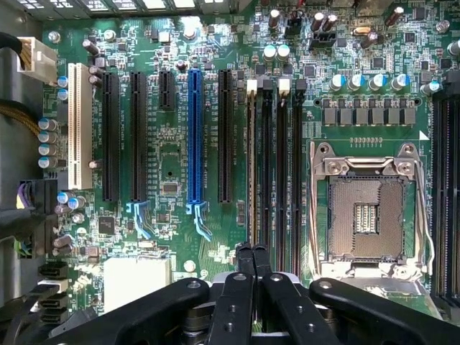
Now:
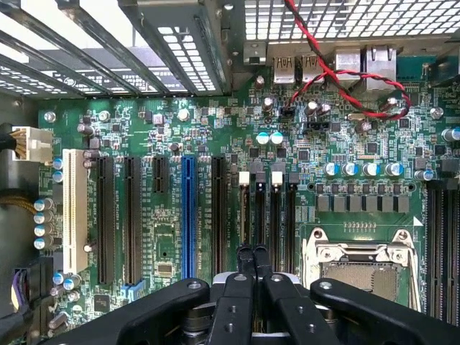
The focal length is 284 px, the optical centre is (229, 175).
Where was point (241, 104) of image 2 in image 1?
[248, 22]
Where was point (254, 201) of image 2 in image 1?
[261, 117]
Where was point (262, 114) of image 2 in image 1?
[268, 31]
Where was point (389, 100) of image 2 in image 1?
[396, 10]
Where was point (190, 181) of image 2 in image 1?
[196, 94]
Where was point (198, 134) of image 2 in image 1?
[204, 51]
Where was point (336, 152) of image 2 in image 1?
[342, 67]
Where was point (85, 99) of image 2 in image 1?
[91, 19]
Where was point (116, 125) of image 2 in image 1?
[122, 44]
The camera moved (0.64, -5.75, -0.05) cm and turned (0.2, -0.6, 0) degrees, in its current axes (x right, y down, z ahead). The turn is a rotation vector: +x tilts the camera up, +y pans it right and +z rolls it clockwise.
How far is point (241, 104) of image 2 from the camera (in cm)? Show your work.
Match in image 1: (248, 22)
Lens distortion: small
Without the rotation = (248, 22) rotated by (-0.2, 0.6, 0) degrees = (251, 23)
Shift in y = 23 - 104 = -81 px
Pixels from centre = 23 - 175 = -152 px
Depth = (focal length * move down - pixels from centre * move ahead) / shift = (284 * (-5.75) - (-152) * (-0.05)) / (-81) = (-1633 - 7.6) / (-81) = -1640.6 / (-81) = 20.3 cm
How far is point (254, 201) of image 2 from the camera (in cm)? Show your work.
Match in image 1: (261, 117)
Lens distortion: small
Without the rotation = (261, 117) rotated by (-0.2, 0.6, 0) degrees = (264, 118)
Shift in y = 118 - 201 = -83 px
Pixels from centre = 118 - 175 = -57 px
Depth = (focal length * move down - pixels from centre * move ahead) / shift = (284 * (-5.75) - (-57) * (-0.05)) / (-83) = (-1633 - 2.85) / (-83) = -1635.85 / (-83) = 19.7 cm
